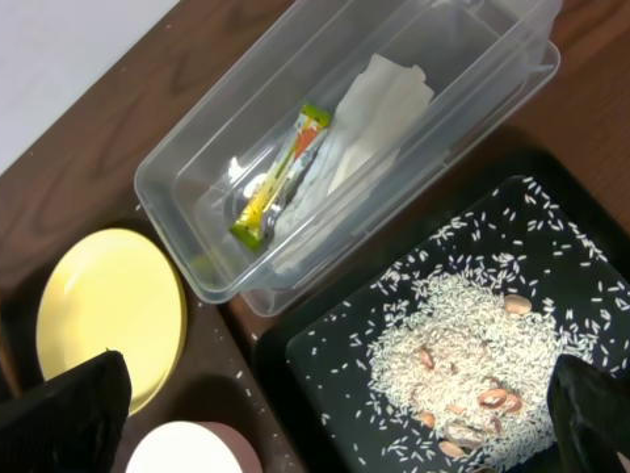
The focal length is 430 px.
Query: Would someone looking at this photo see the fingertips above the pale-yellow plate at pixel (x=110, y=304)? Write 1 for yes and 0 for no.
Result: 0.
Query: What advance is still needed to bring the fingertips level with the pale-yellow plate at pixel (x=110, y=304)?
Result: Approximately 29.5 cm.
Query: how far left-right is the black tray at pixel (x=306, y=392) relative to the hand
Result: 2.4 cm left, roughly.
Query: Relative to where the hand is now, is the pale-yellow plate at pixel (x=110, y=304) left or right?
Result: Left, no doubt.
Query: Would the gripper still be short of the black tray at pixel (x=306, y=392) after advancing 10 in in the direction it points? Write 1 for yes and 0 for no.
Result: 0
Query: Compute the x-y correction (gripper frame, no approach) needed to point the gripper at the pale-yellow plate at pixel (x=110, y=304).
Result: You'd move 23.2 cm left and 17.5 cm down.
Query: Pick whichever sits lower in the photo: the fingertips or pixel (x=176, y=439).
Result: In the photo, pixel (x=176, y=439) appears lower than the fingertips.
